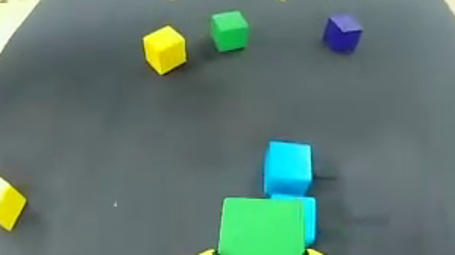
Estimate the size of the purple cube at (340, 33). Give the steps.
True size ≈ 4.1 cm
Endpoints: (324, 29), (360, 38)
Apparent size = √((360 − 324)² + (38 − 29)²) = 37 px
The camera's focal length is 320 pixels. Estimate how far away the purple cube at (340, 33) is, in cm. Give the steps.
Depth = focal length × true size / apparent size = 320 × 4.1 / 37 = 35.5 cm
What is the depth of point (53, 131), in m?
0.24
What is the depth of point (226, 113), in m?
0.28
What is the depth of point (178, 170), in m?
0.24
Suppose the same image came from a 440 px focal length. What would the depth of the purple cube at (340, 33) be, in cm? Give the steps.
Depth = focal length × true size / apparent size = 440 × 4.1 / 37 = 48.8 cm
